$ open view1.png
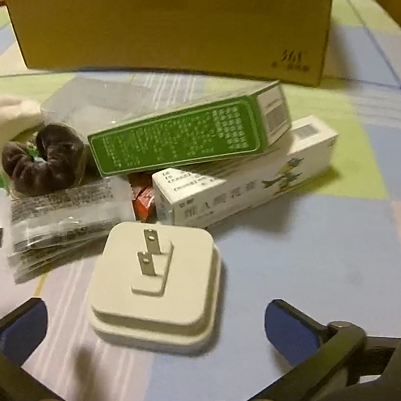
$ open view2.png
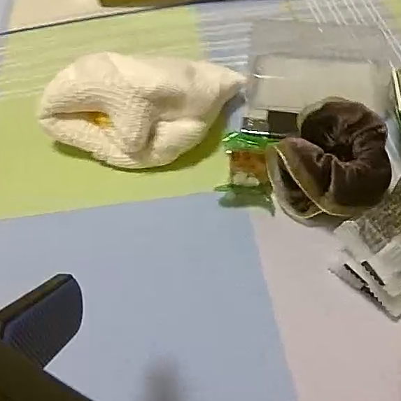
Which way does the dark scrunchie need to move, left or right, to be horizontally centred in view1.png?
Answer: right
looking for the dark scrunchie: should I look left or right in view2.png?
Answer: right
